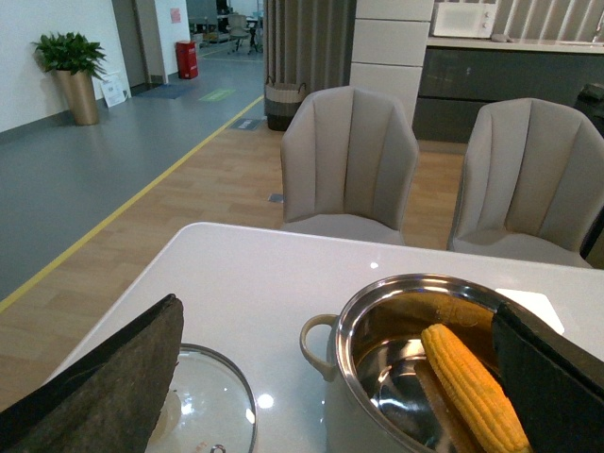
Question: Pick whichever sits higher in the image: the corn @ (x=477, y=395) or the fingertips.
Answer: the fingertips

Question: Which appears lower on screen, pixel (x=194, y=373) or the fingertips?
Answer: pixel (x=194, y=373)

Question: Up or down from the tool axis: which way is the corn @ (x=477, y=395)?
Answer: down

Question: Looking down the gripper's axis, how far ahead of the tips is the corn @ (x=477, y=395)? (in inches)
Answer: around 6.4 inches

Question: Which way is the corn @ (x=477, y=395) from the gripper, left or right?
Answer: right

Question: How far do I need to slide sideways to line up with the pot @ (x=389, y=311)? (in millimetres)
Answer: right by 96 millimetres

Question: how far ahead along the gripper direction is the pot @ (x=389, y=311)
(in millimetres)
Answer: around 260 millimetres

